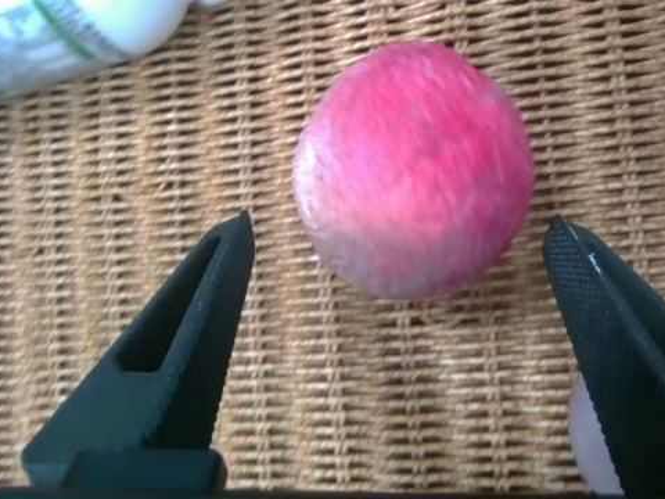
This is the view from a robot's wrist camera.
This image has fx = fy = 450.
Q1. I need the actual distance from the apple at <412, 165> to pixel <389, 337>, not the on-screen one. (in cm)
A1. 8.4 cm

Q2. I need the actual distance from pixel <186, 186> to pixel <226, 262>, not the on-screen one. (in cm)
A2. 8.2 cm

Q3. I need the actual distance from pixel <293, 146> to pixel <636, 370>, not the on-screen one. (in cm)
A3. 13.9 cm

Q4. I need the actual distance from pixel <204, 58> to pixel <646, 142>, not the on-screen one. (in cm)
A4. 17.5 cm

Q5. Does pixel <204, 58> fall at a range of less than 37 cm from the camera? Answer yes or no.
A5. yes

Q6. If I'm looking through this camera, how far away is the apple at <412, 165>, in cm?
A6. 10.0 cm

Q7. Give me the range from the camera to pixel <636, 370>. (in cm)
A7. 8.4 cm

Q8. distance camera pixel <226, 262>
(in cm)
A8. 11.8 cm

